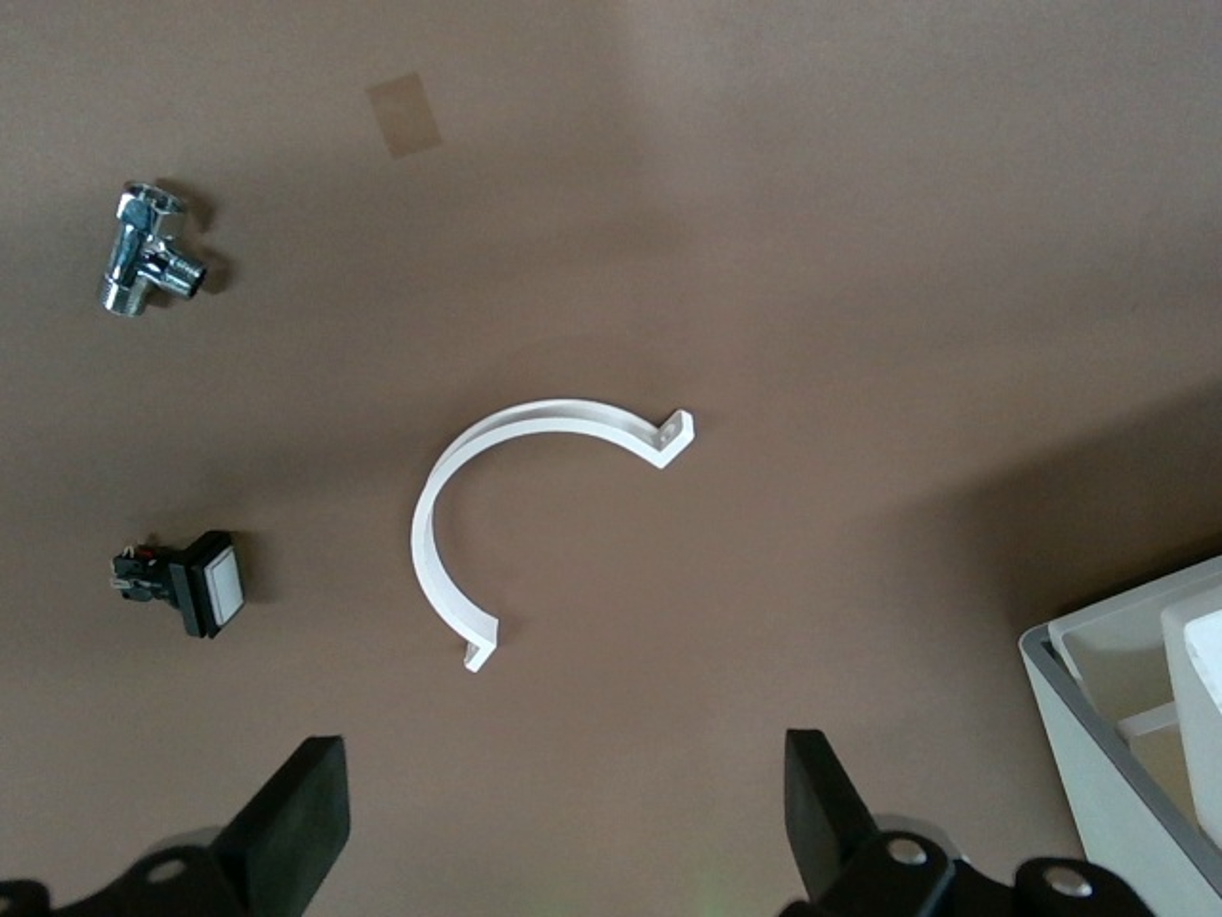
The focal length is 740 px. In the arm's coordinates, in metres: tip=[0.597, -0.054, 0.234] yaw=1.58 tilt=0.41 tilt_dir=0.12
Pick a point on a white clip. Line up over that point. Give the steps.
White clip: pixel (566, 415)
Going straight down, the gripper lands at: (570, 364)
Offset right in the image: about -0.003 m
Offset up in the image: about -0.026 m
Image right, in the arm's axes = (cos(yaw), sin(yaw)) = (cos(1.58), sin(1.58)) = (-0.009, 1.000)
Image up, in the arm's axes = (-sin(yaw), cos(yaw)) = (-1.000, -0.009)
Move = offset right * image right + offset up * image up = -0.003 * (-0.009, 1.000) + (-0.026) * (-1.000, -0.009) = (0.026, -0.003) m
Goal = tip + move = (0.597, -0.054) + (0.026, -0.003) = (0.623, -0.057) m
Length of the move = sqrt(0.026^2 + (-0.003)^2) = 0.026 m
Already lined up (within 0.02 m)? 0.026 >= 0.02, so no
